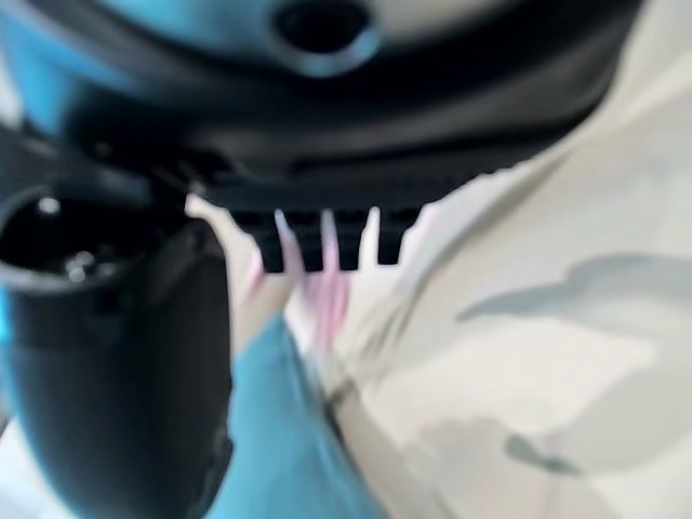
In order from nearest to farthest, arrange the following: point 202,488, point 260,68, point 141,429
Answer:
point 260,68 < point 141,429 < point 202,488

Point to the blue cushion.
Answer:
[265,431]

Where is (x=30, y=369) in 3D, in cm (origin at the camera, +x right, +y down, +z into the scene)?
(-5.1, 1.6, 5.2)

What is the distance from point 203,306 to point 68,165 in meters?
0.033

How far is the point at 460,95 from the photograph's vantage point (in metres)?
0.046

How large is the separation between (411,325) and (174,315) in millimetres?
312

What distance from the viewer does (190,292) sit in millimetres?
64

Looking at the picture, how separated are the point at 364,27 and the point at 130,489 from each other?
0.092 m

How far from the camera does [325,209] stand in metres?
0.081

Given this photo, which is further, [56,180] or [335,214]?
[335,214]

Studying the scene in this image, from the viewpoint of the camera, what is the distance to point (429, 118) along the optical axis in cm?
4.8

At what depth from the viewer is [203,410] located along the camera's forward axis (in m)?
0.076

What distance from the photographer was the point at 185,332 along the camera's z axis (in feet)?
0.212

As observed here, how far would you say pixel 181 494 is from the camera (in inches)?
2.99

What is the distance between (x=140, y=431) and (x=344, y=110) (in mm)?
68

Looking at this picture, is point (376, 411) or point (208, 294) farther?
point (376, 411)

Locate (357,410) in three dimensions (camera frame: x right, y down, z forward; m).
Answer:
(0.013, 0.150, 0.352)

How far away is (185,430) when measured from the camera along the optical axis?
0.235 feet
